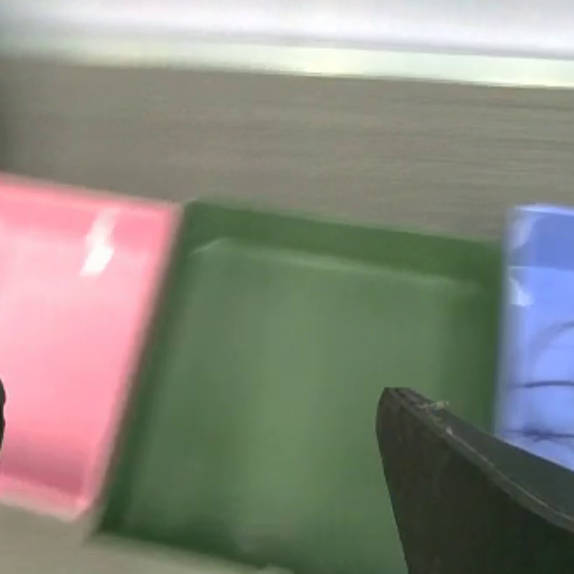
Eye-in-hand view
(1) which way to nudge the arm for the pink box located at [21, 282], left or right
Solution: Left
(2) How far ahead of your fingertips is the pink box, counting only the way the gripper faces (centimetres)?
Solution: 22.2 centimetres
